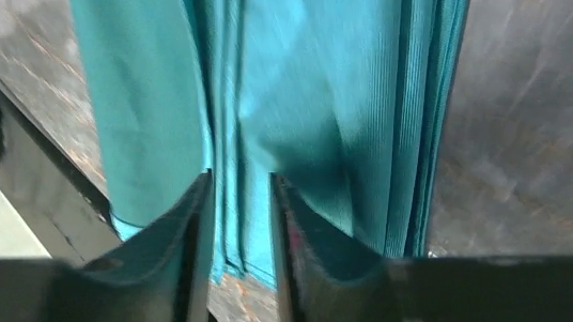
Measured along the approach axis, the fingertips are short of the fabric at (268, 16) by 4 centimeters.
